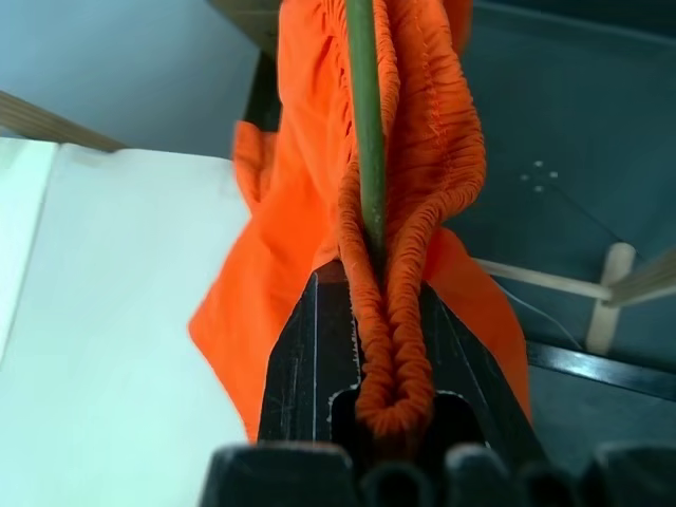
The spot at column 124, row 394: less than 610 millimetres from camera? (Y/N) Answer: Y
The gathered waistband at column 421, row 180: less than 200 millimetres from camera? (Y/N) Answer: Y
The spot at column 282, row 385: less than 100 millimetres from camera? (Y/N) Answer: Y
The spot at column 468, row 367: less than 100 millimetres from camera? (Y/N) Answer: Y
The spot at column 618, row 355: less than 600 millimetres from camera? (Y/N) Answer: N
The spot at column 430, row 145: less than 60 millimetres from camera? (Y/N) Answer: N
